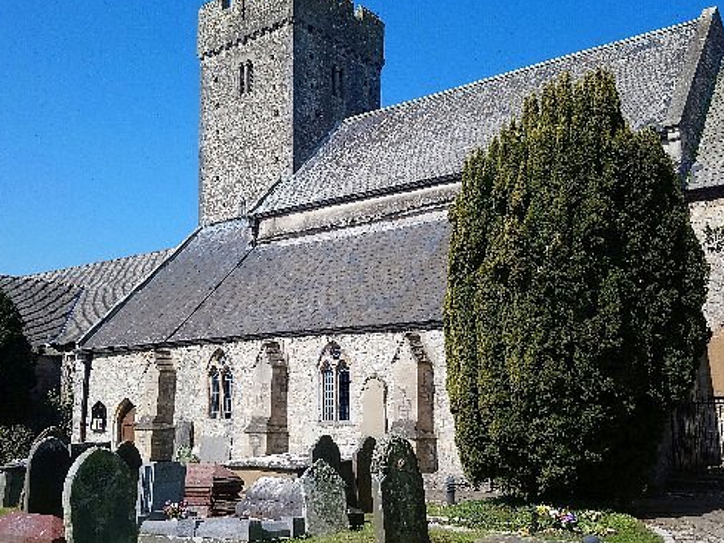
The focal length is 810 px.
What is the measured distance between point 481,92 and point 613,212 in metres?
14.8

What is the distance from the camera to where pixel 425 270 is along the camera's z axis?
73.3 ft

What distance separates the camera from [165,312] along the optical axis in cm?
2828

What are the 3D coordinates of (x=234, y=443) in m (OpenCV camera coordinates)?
(-3.72, 5.00, 23.71)

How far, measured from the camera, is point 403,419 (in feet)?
65.2

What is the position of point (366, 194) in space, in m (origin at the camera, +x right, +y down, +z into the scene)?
(0.14, -2.59, 27.28)

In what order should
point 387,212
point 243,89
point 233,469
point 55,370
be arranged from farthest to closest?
point 243,89
point 55,370
point 387,212
point 233,469

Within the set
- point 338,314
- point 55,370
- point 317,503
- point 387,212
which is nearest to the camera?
point 317,503

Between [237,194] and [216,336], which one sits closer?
[216,336]

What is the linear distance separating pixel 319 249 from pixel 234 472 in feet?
37.1

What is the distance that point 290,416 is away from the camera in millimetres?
22819

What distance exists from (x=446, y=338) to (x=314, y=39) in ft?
77.0

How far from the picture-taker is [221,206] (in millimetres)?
37341

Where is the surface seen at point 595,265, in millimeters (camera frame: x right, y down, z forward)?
(4143, -108, 14425)

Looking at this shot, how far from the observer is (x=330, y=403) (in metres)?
22.1

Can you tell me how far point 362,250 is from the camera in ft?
83.2

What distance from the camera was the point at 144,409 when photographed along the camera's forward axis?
2607 cm

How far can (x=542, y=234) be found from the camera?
14.5m

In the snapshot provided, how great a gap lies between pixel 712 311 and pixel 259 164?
2139 centimetres

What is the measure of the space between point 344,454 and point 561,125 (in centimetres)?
1062

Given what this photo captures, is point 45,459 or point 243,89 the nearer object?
point 45,459

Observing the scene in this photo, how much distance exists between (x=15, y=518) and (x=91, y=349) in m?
17.8
